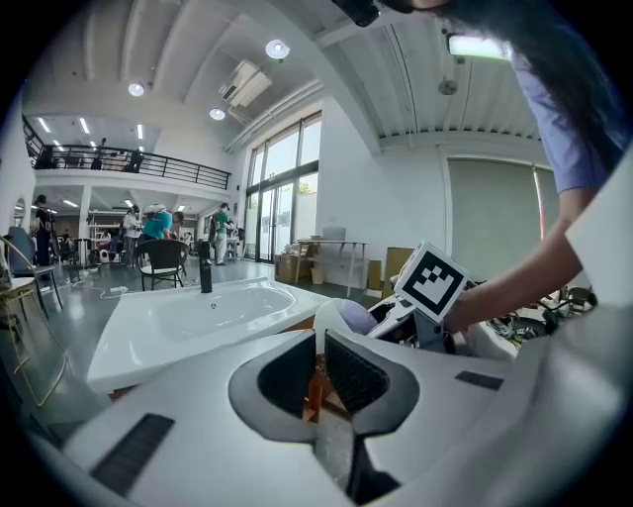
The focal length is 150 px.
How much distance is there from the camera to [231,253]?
426.1 cm

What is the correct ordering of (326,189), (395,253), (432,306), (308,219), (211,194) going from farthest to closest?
1. (211,194)
2. (308,219)
3. (326,189)
4. (395,253)
5. (432,306)

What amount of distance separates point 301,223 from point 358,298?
2365 millimetres

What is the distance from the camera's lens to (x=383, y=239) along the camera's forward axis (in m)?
2.343

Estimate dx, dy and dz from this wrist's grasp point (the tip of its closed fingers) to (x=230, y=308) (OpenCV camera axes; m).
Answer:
(-0.302, 0.122, 0.333)

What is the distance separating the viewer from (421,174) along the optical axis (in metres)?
1.922

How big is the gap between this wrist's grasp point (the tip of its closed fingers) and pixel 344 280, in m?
2.513

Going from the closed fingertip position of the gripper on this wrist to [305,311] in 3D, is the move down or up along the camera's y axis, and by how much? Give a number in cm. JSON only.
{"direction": "down", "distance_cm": 10.3}

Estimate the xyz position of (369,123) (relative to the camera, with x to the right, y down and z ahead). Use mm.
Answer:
(699, -1859, 1638)

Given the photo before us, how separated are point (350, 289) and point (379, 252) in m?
0.781

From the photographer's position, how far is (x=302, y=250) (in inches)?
109.66

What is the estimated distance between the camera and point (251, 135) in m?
4.320

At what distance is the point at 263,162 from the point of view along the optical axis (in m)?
4.438

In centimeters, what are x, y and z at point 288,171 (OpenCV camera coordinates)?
(-85.4, -231.5, 376.3)

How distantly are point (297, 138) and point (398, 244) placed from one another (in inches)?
159.03

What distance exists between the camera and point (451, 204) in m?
1.713

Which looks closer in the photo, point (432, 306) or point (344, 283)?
point (432, 306)

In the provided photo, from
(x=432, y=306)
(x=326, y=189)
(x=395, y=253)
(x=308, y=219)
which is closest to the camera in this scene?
(x=432, y=306)

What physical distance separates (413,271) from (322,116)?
4288mm

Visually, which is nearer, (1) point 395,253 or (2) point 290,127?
(1) point 395,253

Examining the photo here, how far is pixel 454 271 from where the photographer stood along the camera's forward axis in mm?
127

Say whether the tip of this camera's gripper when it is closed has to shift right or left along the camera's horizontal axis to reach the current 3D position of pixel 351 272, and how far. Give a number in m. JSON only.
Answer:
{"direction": "right", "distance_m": 0.416}

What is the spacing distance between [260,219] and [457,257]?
16.258ft

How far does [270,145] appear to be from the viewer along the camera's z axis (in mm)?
4340

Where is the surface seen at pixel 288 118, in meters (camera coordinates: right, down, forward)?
(-0.922, -4.088, 3.482)

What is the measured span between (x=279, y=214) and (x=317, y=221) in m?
1.598

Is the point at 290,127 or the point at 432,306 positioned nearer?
the point at 432,306
